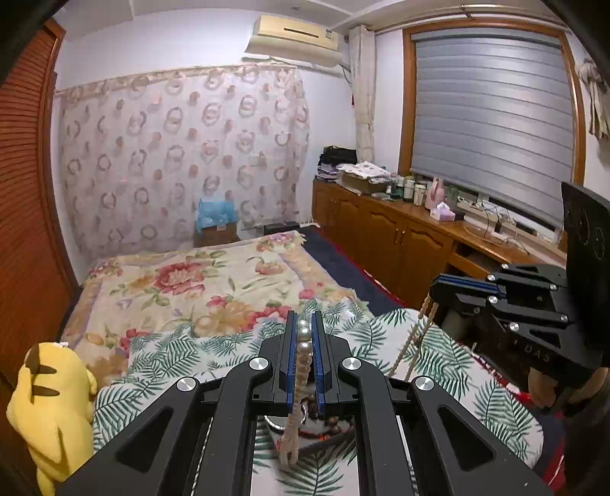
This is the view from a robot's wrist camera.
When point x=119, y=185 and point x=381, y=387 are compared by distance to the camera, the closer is point x=381, y=387.
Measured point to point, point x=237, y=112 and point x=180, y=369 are 6.3 feet apart.
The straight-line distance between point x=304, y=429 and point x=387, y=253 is 5.0 feet.
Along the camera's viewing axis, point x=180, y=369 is 1.7 feet out.
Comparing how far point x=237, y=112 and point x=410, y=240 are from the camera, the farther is point x=237, y=112.
